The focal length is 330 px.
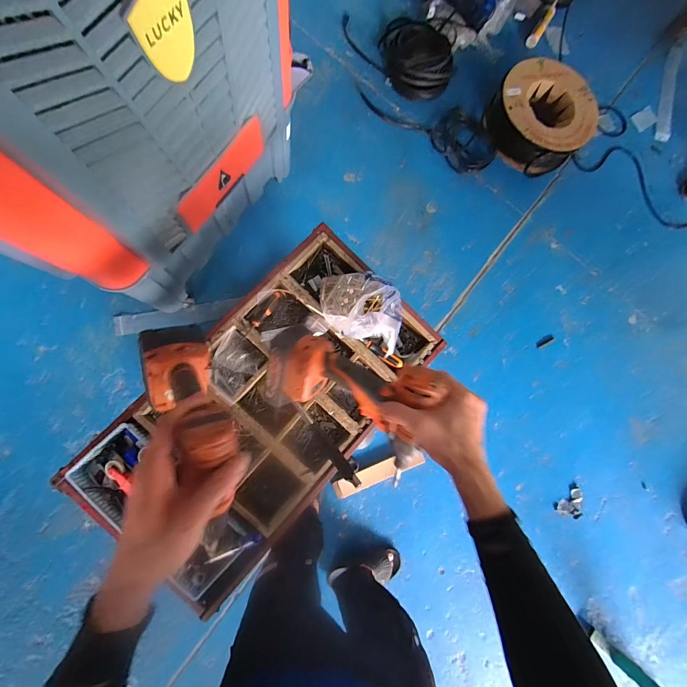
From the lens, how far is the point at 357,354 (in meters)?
0.654

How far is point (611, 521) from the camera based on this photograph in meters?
1.347

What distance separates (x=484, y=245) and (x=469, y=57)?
2.955ft

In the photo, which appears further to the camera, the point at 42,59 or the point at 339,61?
the point at 339,61

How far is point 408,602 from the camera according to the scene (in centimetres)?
125.2

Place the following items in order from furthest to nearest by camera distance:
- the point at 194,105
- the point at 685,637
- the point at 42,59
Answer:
the point at 685,637, the point at 194,105, the point at 42,59

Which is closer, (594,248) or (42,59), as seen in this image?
(42,59)

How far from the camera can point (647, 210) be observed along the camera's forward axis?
1.549 meters

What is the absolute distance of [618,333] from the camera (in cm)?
148.5

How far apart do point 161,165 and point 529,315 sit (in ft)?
4.644

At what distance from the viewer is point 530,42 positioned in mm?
1589

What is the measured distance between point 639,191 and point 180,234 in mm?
1975

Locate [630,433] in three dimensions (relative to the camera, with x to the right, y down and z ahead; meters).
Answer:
(1.253, 0.394, 1.448)

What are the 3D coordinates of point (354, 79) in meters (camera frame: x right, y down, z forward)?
(0.051, -1.197, 1.506)

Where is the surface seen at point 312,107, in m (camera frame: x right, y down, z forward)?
(-0.137, -1.039, 1.463)

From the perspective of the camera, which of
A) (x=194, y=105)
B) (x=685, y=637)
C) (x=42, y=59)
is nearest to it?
(x=42, y=59)

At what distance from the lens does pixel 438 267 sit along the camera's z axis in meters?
1.424

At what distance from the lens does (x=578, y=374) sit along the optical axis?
4.752 ft

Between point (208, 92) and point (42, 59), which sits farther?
point (208, 92)

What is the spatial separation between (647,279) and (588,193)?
0.477m

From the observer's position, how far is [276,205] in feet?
4.451

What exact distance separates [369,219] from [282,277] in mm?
913

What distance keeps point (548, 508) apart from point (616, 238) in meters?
1.247
